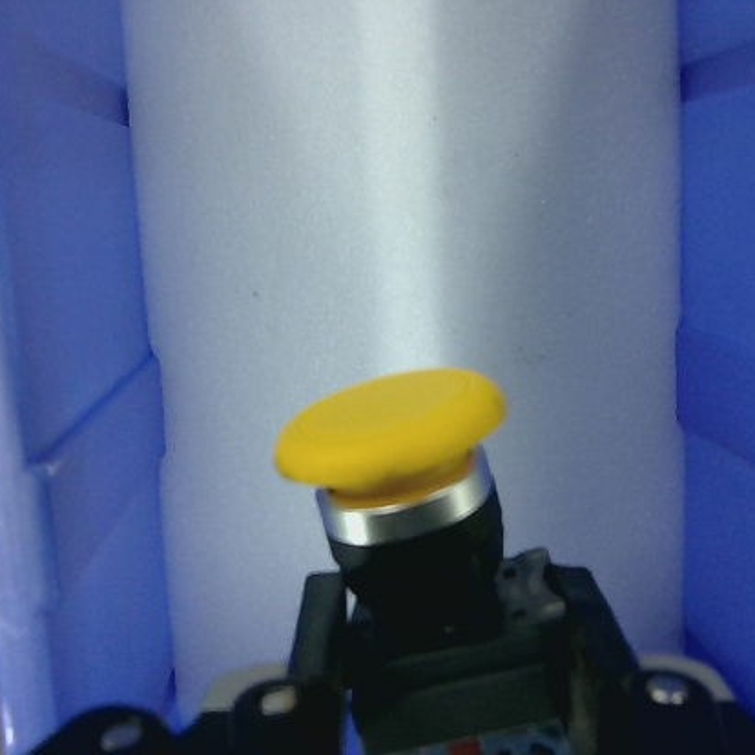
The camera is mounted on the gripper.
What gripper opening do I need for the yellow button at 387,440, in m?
0.040 meters

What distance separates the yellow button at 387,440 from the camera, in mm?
138 millimeters

